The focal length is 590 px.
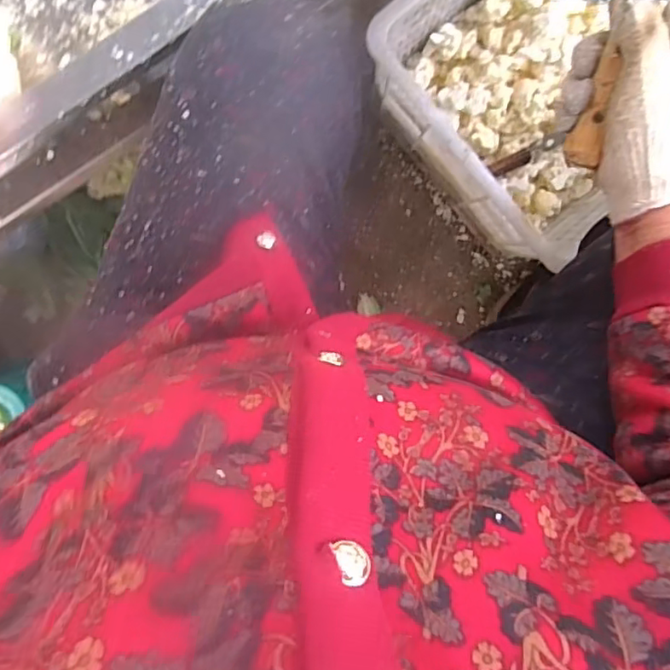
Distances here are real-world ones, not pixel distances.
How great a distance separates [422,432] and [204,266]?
232 mm

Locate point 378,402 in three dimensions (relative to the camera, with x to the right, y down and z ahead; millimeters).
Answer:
(20, 27, 267)

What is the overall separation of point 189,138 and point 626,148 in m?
0.30

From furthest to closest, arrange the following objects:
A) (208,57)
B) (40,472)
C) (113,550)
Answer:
(208,57)
(40,472)
(113,550)

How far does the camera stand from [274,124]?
16.14 inches

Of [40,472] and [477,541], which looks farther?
[40,472]

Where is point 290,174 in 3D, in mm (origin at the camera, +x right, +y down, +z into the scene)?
(-33, -122, 431)

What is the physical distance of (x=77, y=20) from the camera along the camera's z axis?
497 mm

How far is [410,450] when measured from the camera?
25.6 centimetres

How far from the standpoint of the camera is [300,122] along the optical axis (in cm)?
41.7

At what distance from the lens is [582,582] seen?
225 mm

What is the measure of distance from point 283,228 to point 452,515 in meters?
0.28

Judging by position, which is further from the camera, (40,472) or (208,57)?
(208,57)

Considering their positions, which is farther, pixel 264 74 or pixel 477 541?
pixel 264 74

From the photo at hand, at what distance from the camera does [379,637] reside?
0.19 meters

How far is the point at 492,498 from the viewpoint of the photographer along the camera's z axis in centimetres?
23.5

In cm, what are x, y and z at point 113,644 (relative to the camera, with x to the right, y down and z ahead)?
(-6.2, 8.4, 18.2)

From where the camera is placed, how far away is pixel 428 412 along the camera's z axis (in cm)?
26.8

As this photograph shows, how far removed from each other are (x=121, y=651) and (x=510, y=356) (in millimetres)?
386

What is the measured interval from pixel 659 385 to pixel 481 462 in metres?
0.19

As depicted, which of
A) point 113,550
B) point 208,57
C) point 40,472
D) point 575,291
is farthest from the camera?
point 575,291

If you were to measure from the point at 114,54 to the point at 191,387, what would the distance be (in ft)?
1.00

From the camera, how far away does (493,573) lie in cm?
21.2
